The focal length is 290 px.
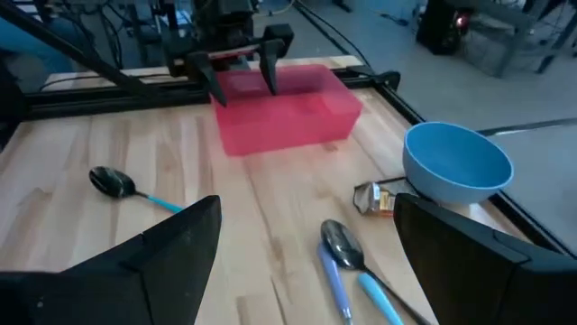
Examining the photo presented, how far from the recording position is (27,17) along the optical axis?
436mm

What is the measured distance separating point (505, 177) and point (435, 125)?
0.126m

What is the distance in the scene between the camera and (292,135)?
0.498 meters

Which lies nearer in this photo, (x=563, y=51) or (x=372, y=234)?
(x=372, y=234)

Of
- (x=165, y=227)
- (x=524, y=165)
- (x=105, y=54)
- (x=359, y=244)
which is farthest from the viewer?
(x=524, y=165)

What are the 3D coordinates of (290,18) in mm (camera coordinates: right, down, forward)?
(43, -1850, 3837)

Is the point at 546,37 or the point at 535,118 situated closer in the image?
the point at 535,118

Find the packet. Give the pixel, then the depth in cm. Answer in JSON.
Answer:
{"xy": [377, 199], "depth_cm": 40.5}

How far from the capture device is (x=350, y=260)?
35.0 centimetres

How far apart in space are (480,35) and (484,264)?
3.871m

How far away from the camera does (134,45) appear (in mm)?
2453

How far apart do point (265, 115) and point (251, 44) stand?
0.173m

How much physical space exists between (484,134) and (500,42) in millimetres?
1417

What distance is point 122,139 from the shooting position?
1.658 ft

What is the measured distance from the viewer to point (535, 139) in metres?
2.101

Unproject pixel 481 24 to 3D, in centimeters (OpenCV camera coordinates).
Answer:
(207.2, -143.5, 309.1)

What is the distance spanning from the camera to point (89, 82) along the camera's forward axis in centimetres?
62.5

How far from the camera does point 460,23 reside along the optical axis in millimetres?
3027
